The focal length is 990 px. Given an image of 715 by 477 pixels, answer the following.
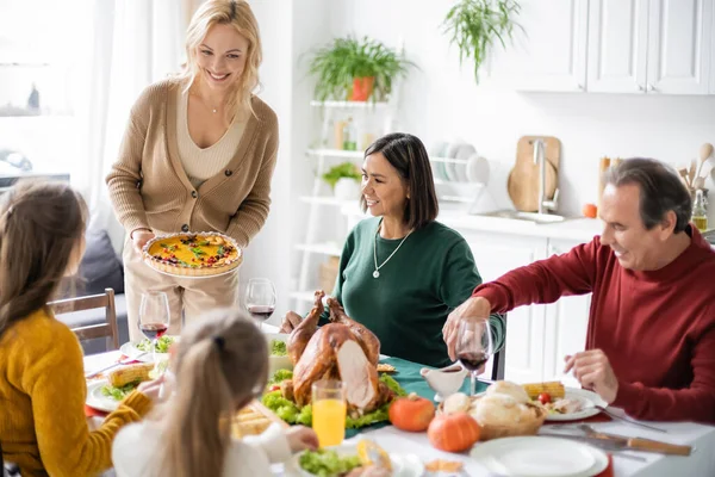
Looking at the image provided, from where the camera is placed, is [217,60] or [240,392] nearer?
[240,392]

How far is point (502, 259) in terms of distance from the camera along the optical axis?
4348 millimetres

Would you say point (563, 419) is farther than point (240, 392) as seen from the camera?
Yes

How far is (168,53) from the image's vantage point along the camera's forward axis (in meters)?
5.02

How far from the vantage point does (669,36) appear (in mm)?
4000

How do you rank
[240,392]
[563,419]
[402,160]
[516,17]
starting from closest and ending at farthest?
[240,392]
[563,419]
[402,160]
[516,17]

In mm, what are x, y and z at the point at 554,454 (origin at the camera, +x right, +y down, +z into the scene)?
(365, 400, 1837)

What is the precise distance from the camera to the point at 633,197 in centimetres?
214

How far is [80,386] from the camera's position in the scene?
1.86 meters

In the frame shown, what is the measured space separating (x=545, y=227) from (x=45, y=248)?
8.84 feet

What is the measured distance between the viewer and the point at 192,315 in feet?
10.4

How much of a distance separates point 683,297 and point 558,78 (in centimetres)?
231

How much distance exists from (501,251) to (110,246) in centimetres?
189

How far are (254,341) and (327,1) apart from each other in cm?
403

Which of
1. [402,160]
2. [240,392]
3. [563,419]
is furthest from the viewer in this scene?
[402,160]

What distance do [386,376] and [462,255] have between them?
1.77 feet

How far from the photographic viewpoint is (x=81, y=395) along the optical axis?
73.2 inches

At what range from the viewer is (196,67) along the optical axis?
122 inches

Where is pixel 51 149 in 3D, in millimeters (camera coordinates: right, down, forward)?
(-1495, -434, 4859)

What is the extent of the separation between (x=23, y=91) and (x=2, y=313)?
10.1ft

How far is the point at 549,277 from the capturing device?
252 cm

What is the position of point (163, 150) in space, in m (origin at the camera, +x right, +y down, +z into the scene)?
(-0.61, -0.28, 3.13)

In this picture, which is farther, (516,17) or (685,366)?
(516,17)
